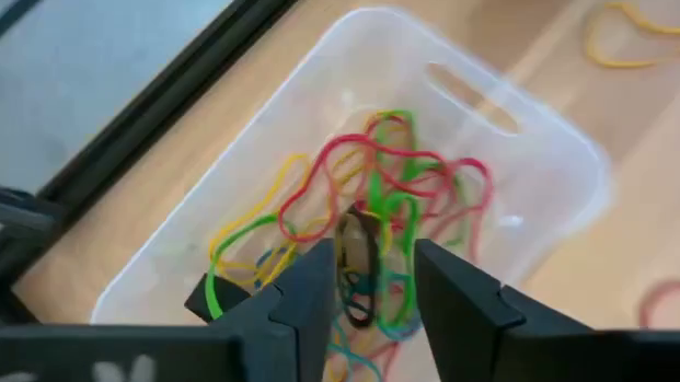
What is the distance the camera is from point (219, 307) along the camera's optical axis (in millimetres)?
192

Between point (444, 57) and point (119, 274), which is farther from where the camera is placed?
point (119, 274)

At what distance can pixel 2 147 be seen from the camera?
2.411ft

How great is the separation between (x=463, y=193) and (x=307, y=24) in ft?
0.521

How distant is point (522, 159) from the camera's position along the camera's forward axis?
0.739ft

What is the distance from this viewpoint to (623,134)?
0.735 feet

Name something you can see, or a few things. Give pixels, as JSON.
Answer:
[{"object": "dark band", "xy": [356, 262]}]

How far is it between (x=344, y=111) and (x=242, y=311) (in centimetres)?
19.1

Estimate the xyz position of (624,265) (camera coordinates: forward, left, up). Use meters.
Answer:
(0.210, -0.173, -0.045)

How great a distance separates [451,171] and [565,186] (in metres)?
0.072

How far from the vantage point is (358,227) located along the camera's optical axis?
196 mm

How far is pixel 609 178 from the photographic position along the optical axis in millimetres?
220

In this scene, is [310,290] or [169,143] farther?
[169,143]

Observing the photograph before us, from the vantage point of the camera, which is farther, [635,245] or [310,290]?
[635,245]

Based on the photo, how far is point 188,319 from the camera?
0.725 ft

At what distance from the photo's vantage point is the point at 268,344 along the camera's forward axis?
1.55 inches

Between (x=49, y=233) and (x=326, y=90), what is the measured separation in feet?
0.626

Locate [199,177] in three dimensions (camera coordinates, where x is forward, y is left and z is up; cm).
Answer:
(23.8, 9.4, 0.9)
